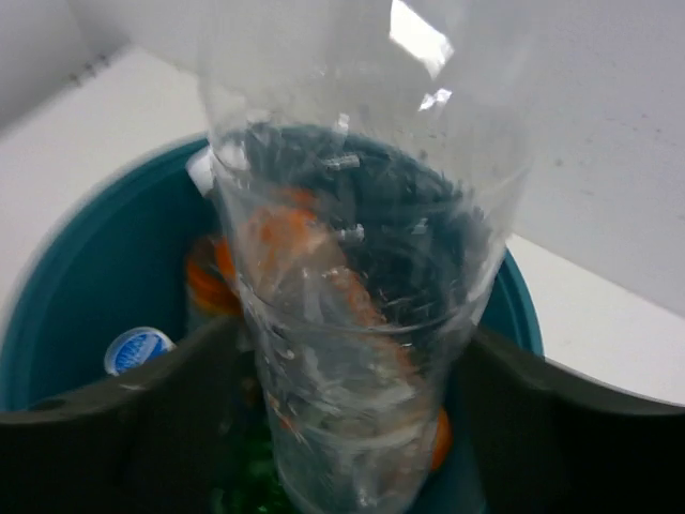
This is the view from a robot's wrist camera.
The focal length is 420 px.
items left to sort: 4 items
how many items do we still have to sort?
There are 4 items left to sort.
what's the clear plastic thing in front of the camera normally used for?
It's normally used for holding a drink.
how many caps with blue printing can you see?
I can see one cap with blue printing.
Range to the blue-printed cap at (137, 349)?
205 mm
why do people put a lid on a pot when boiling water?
The lid traps heat, so the water boils faster.
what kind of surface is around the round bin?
It's a plain white surface.
